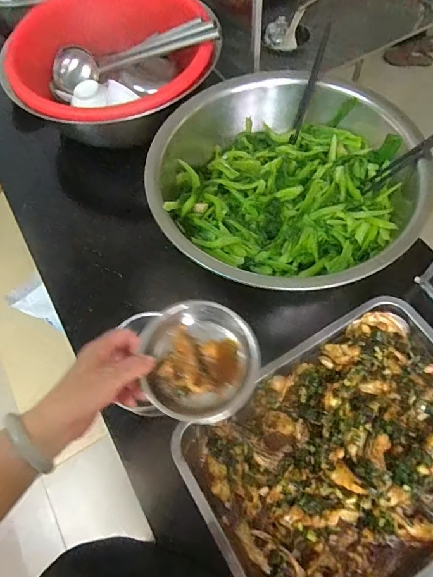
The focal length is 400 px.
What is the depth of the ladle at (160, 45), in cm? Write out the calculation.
Opposite edges: (51, 83), (215, 21)
True span ≈ 34.0 cm
Span in the image = √((215 - 51)² + (83 - 21)²) = 175 px
Depth = focal length · true span / span in the image = 400 · 34.0 / 175 = 77.7 cm
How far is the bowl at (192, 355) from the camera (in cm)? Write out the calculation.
Opposite edges: (199, 300), (199, 423)
True span ≈ 14.7 cm
Span in the image = 423 - 300 = 123 px
Depth = focal length · true span / span in the image = 400 · 14.7 / 123 = 47.8 cm
